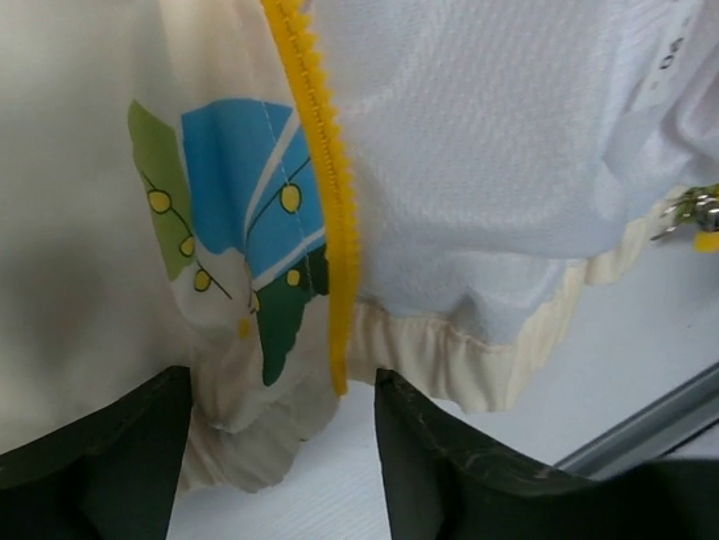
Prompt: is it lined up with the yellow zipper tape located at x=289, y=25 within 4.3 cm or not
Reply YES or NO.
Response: NO

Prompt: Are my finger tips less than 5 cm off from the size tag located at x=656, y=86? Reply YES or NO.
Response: NO

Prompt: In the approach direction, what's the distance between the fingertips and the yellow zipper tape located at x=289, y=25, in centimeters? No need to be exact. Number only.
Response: 3

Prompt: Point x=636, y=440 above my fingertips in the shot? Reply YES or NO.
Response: NO

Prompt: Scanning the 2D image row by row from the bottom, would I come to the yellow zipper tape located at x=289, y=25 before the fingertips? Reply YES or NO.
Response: NO

